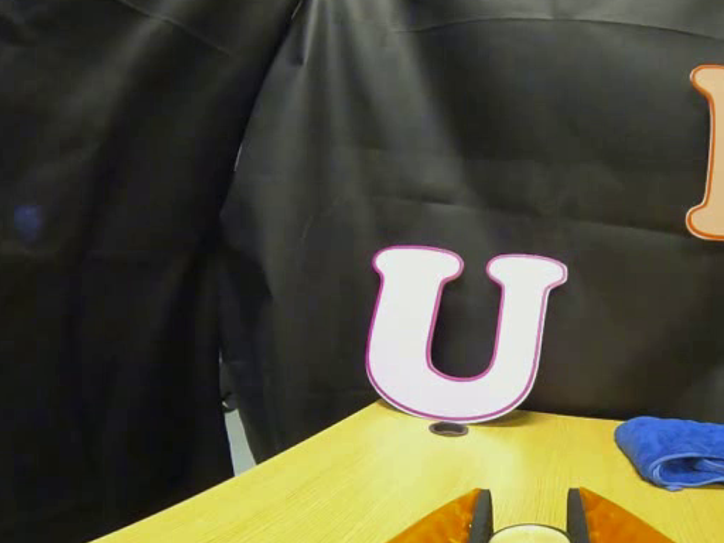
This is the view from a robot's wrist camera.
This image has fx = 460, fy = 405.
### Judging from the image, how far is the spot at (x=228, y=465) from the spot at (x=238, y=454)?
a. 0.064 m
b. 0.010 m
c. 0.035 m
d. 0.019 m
a

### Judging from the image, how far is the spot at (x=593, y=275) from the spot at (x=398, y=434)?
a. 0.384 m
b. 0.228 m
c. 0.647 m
a

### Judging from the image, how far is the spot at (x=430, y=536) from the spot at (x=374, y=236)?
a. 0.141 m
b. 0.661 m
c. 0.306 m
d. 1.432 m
b

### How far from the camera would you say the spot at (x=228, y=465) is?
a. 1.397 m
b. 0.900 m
b

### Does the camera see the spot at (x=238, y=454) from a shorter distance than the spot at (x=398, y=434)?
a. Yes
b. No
b

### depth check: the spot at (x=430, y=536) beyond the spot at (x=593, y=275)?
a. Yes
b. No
b

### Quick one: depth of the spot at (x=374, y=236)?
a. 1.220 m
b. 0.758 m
b

